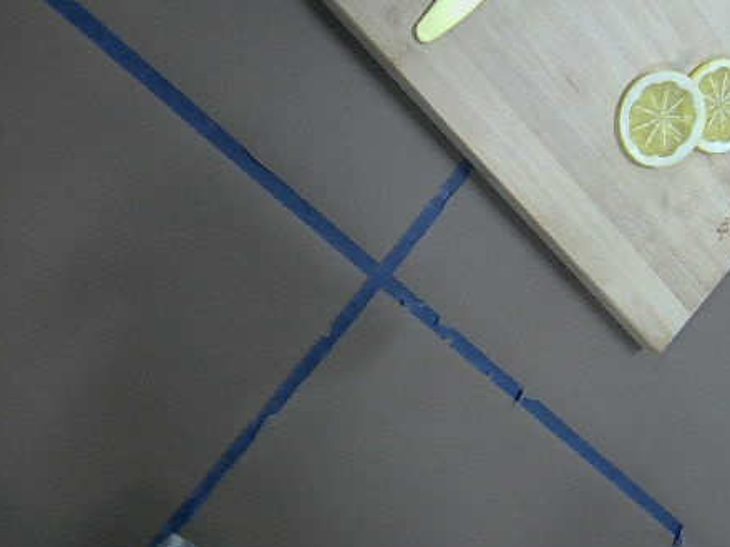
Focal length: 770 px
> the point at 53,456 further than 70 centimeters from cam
No.
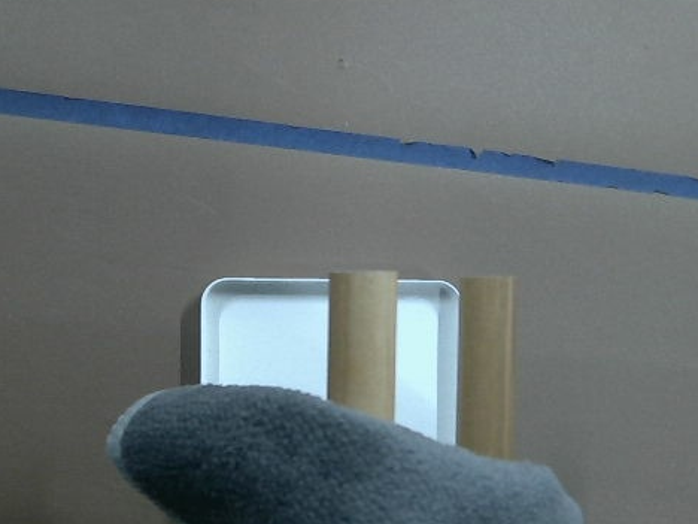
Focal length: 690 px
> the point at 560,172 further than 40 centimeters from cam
No.
